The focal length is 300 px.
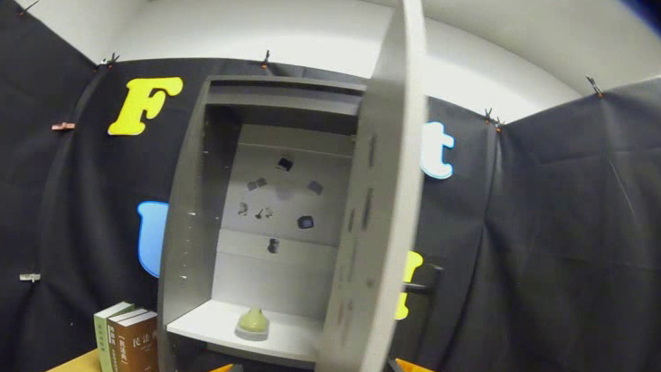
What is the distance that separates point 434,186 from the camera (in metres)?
1.123

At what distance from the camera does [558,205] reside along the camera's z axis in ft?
2.657

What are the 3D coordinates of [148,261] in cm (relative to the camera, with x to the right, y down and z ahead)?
(-58.1, 24.7, 78.9)

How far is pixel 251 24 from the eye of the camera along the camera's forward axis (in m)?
1.165

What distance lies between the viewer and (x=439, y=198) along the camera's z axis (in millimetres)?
1119

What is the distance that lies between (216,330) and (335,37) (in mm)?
1346

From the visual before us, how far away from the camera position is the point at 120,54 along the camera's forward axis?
1039mm

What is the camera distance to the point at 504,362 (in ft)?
2.441

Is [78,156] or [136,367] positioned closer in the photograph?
[136,367]

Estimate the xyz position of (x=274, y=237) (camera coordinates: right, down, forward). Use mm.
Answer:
(-150, 155, 770)

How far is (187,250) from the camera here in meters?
0.573

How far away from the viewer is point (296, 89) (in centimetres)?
59.3

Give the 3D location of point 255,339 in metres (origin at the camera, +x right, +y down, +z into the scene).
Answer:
(-0.150, 0.344, 0.499)

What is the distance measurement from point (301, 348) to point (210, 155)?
0.523 m

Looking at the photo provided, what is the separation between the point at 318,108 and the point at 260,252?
45.1 cm

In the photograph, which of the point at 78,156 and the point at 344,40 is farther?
the point at 344,40

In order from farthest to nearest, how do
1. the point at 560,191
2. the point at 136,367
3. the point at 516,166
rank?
the point at 516,166 > the point at 560,191 > the point at 136,367

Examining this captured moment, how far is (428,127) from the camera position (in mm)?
1159

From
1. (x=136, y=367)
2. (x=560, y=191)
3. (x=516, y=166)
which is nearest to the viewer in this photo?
(x=136, y=367)

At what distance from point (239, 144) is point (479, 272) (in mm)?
1044

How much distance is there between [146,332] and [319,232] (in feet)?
1.828

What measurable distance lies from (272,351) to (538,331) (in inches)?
33.80

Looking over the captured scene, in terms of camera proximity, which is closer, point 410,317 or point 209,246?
point 209,246
